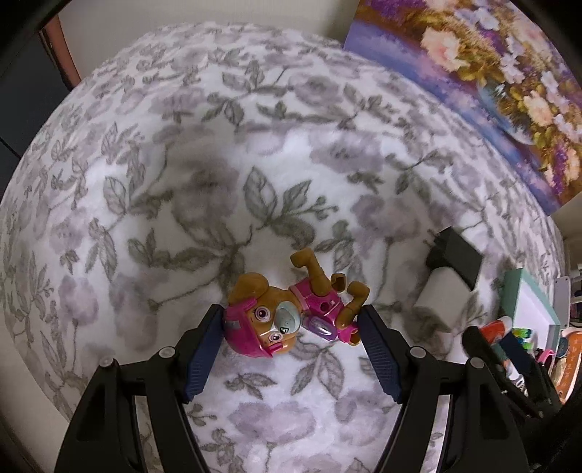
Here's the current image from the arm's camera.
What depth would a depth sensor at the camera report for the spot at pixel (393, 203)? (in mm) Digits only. 187
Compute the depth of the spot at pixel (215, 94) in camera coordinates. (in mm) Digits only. 199
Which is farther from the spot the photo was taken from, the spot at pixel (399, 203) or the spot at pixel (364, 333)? spot at pixel (399, 203)
